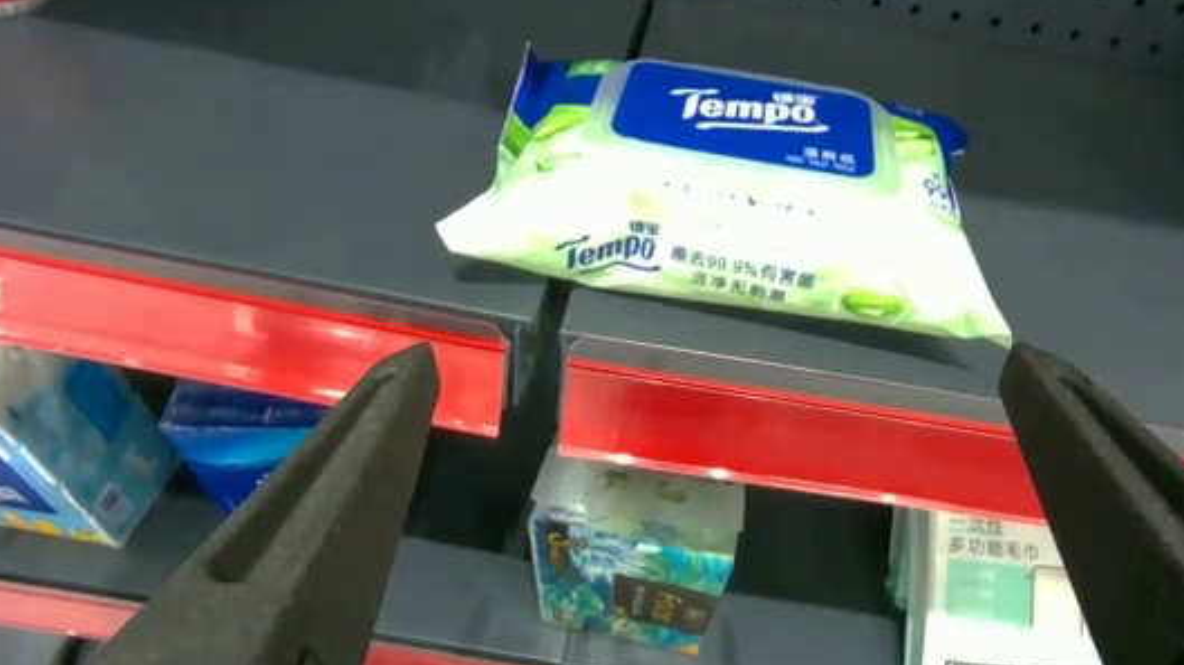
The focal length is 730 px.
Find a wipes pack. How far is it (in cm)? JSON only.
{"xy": [717, 182], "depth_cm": 25.2}
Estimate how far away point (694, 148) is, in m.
0.256
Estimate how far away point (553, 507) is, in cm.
46.2
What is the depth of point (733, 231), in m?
0.254
